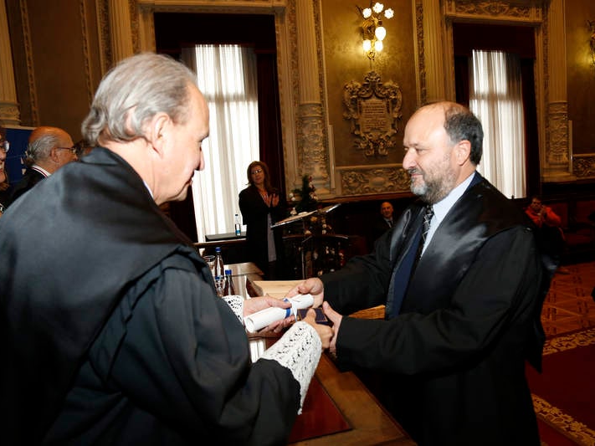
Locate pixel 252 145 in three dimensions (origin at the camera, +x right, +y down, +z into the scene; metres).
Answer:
(-0.82, -1.41, 8.30)

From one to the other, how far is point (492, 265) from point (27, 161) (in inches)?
132

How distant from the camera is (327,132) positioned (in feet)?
26.7

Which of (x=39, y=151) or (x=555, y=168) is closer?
(x=39, y=151)

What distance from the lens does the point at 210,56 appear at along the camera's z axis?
807cm

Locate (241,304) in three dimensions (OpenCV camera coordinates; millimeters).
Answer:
(-236, 344, 1931)

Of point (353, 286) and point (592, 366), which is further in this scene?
point (592, 366)

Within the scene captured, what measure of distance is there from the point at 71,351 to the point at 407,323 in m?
1.08

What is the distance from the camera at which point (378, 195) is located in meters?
8.31

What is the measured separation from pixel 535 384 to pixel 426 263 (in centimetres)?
278

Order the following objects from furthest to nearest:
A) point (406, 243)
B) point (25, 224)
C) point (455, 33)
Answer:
point (455, 33) → point (406, 243) → point (25, 224)

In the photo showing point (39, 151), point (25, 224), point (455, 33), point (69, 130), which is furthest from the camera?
point (455, 33)

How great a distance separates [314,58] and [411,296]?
270 inches

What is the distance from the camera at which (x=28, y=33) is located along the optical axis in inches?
277

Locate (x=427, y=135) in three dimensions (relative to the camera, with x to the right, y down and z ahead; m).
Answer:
(0.50, -0.34, 1.75)

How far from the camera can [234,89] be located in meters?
8.24

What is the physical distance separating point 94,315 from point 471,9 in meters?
9.79

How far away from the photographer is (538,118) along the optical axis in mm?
9731

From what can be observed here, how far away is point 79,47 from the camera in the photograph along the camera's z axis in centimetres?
721

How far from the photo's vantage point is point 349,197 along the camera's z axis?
817 centimetres

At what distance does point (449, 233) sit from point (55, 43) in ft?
24.6

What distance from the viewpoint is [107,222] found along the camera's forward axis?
89 centimetres

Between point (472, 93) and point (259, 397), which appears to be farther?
point (472, 93)
